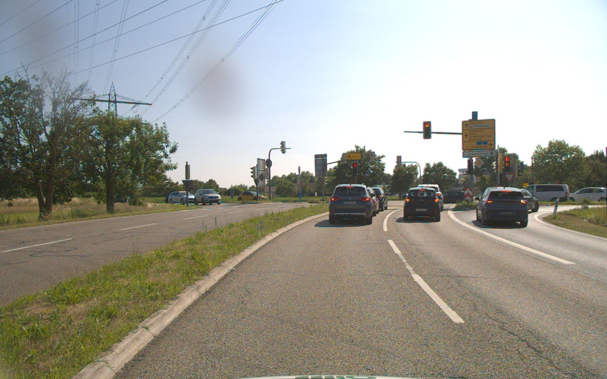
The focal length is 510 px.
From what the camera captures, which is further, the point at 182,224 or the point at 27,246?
the point at 182,224

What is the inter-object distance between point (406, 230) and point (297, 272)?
9686 millimetres

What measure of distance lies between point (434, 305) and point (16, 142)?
22393 millimetres

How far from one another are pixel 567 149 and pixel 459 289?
255 feet

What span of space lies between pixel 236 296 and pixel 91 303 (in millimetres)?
1968

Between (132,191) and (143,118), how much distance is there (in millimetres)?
3985

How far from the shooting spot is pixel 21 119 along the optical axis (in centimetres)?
2415

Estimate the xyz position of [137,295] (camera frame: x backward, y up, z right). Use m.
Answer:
(-6.21, -1.26, -2.09)

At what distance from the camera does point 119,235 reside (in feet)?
49.7

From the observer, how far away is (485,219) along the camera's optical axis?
2107 centimetres

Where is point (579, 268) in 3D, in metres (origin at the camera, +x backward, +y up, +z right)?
(-9.66, -1.49, 5.12)

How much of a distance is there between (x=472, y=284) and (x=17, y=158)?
23.4 meters

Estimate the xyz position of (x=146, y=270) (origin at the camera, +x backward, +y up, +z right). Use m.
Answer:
(-7.90, -1.24, -2.50)

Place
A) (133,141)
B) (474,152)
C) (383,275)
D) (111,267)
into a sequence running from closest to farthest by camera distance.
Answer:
1. (111,267)
2. (383,275)
3. (133,141)
4. (474,152)

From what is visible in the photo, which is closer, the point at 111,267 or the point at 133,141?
the point at 111,267

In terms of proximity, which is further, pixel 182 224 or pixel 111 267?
pixel 182 224

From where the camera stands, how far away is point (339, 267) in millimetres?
9528

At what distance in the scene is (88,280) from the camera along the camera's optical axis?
696cm

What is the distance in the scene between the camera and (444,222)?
2157 centimetres

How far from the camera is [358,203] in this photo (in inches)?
807

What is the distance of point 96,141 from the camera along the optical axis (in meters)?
28.8

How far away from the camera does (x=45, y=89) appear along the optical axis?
21.7 meters

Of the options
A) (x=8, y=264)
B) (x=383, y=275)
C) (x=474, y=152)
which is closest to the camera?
(x=383, y=275)
